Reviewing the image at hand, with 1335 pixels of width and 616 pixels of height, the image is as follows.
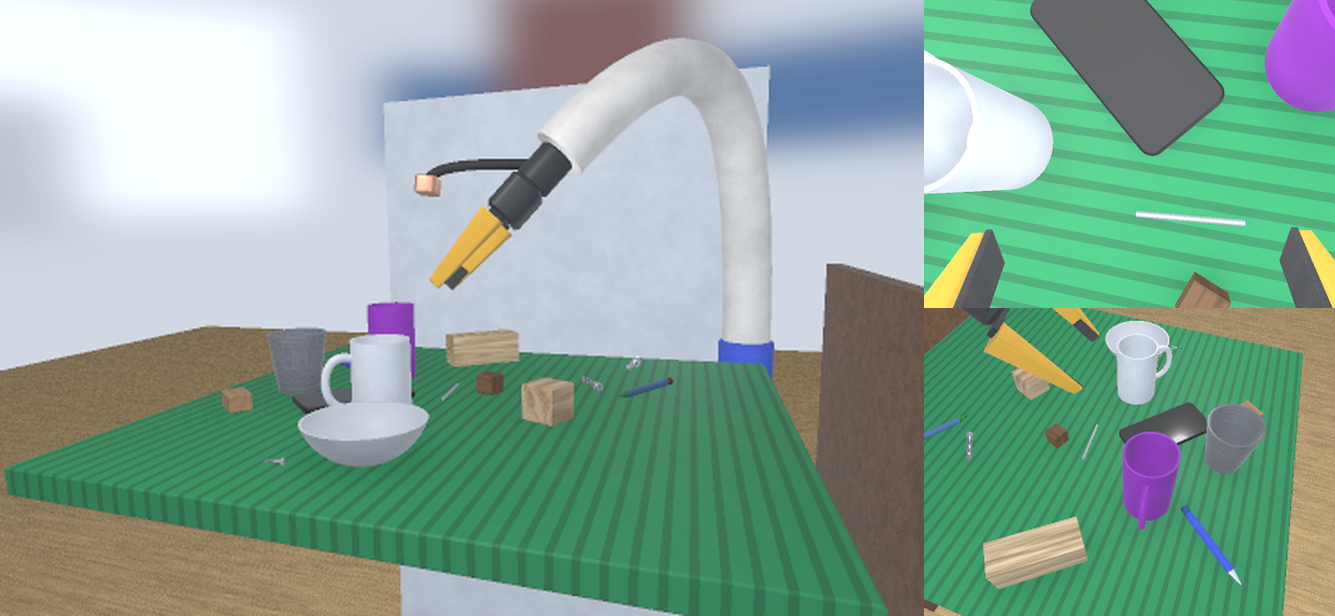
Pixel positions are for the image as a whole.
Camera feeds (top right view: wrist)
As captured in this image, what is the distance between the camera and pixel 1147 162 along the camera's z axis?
27.3 cm

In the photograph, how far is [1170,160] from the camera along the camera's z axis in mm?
270

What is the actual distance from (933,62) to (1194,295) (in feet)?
0.657

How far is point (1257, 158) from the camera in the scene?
260mm

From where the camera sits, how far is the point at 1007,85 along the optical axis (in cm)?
29.6

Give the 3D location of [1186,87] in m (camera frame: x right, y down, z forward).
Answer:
(0.041, -0.048, 0.264)

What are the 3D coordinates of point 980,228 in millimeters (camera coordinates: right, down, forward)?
(-114, 57, 291)

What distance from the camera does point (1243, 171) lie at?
26.1cm

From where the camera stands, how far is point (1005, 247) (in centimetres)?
28.6

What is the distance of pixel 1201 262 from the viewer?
26.2cm

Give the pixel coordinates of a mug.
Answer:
(938, 127)

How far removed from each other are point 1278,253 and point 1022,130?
0.189m

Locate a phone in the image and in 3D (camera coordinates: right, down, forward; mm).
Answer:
(1126, 53), at (-2, -74, 273)

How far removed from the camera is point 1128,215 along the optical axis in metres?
0.273

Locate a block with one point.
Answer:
(1202, 305)
